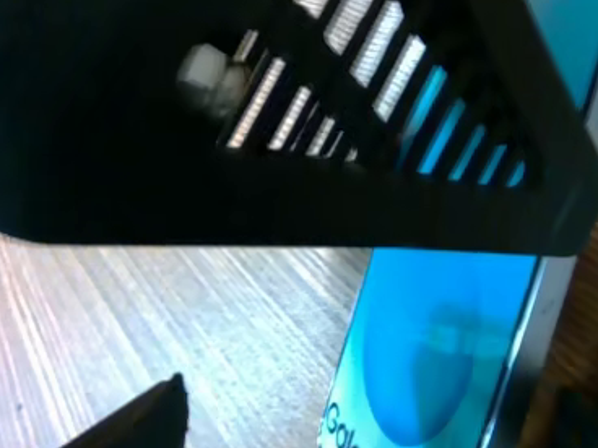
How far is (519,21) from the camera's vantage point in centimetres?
6.4

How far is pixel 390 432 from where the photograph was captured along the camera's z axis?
0.389 ft

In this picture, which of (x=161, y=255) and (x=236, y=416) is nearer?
(x=236, y=416)

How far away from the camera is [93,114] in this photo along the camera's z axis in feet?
0.142

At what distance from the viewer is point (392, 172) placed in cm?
6.4

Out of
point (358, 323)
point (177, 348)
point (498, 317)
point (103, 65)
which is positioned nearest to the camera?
point (103, 65)

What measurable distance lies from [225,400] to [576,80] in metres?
0.160

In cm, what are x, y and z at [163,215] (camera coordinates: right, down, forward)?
(-1.2, -0.1, 4.9)

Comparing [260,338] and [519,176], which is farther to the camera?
[260,338]

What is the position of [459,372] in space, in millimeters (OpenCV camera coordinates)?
(32, 29, 101)

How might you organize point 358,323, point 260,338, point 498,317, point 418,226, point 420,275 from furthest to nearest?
point 260,338, point 358,323, point 420,275, point 498,317, point 418,226

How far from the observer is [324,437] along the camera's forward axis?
0.151 meters

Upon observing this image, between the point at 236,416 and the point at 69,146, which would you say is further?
the point at 236,416

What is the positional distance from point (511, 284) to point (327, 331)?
0.287 ft

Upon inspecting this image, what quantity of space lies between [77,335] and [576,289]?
235 mm

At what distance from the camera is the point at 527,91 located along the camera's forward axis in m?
0.068

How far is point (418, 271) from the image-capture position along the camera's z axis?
0.119 metres

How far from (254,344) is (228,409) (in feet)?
0.083

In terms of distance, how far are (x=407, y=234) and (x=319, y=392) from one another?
0.114m

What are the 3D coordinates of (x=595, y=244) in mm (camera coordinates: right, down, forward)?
(73, 5, 121)

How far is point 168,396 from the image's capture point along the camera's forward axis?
9.1 centimetres

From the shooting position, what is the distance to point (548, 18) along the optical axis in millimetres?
96

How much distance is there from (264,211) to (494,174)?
0.128ft
